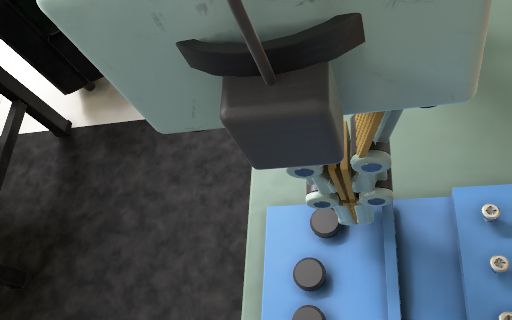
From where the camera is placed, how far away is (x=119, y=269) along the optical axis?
113.2 centimetres

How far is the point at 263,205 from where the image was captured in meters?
0.405

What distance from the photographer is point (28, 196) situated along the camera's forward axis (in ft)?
4.320

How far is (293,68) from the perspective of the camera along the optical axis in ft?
0.441

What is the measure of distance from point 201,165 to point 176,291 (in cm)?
30.8

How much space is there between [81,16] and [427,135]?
31.9 centimetres

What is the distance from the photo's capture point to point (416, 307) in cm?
32.5

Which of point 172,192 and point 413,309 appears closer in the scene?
point 413,309

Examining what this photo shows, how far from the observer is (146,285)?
1.093 m

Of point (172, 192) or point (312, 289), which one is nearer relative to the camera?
point (312, 289)

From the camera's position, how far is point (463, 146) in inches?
14.84

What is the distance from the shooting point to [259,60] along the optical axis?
0.125m

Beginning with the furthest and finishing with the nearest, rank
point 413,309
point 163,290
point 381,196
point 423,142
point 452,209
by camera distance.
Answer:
point 163,290 > point 423,142 > point 452,209 > point 413,309 > point 381,196

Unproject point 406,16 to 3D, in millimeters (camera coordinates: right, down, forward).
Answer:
(39, -37, 124)

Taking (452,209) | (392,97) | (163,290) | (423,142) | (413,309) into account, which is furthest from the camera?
(163,290)

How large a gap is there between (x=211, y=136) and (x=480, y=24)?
43.75 inches

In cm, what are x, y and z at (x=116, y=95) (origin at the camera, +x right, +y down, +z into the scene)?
(-40.2, -18.6, 139.0)

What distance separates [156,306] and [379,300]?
82.3cm

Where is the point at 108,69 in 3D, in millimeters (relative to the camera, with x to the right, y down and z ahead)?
(-47, -29, 152)

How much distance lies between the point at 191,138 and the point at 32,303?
0.553 metres

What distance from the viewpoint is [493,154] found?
0.367m

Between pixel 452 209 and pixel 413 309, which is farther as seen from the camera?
pixel 452 209

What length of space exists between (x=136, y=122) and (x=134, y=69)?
3.955 feet
